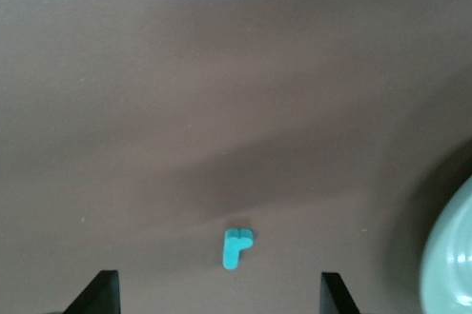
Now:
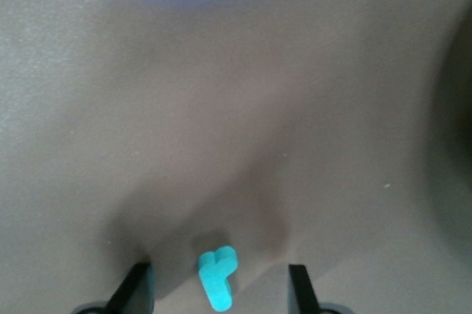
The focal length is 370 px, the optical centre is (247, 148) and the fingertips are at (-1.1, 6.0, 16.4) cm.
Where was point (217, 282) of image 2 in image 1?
[233, 250]
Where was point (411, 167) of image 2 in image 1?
[384, 226]
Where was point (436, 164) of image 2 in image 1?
[400, 230]
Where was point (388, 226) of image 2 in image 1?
[352, 256]
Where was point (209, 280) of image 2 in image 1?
[229, 246]
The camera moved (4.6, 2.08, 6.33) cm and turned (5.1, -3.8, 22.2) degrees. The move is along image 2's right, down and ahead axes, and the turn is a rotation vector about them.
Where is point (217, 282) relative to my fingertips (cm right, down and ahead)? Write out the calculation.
Same point in image 1: (233, 250)
Lens distortion: small
With the camera's turn undone = (233, 250) rotated by (-5.1, 3.8, -22.2) degrees = (304, 279)
Shift in x = 304 - 217 = 87 px
Pixels from centre = 304 - 247 = 57 px
Depth = (focal length · move right - pixels from centre · move ahead) / shift = (370 · 4.6 - 57 · 6.33) / 87 = (1702 - 360.81) / 87 = 1341.19 / 87 = 15.4 cm
Right of the camera = (x - centre x) · depth / focal length = (217 - 247) · 15.4 / 370 = -1.2 cm
Down from the camera = (y - centre y) · depth / focal length = (282 - 148) · 15.4 / 370 = 5.6 cm
Offset = (right, down, depth) - fingertips = (-1.2, 5.6, 15.4) - (-1.1, 6.0, 16.4) = (-0.1, -0.4, -1.0) cm
Would the fingertips close on that exact spot? yes
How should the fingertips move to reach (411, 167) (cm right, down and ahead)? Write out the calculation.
Same point in image 1: (384, 226)
Lens distortion: small
With the camera's turn undone = (384, 226) rotated by (-5.1, 3.8, -22.2) degrees = (442, 197)
Shift in x = 442 - 411 = 31 px
Pixels from centre = 442 - 247 = 195 px
Depth = (focal length · move right - pixels from centre · move ahead) / shift = (370 · 4.6 - 195 · 6.33) / 31 = (1702 - 1234.35) / 31 = 467.65 / 31 = 15.1 cm
Right of the camera = (x - centre x) · depth / focal length = (411 - 247) · 15.1 / 370 = 6.7 cm
Down from the camera = (y - centre y) · depth / focal length = (167 - 148) · 15.1 / 370 = 0.8 cm
Offset = (right, down, depth) - fingertips = (6.7, 0.8, 15.1) - (-1.1, 6.0, 16.4) = (7.8, -5.2, -1.3) cm
Would the fingertips close on that exact spot? no
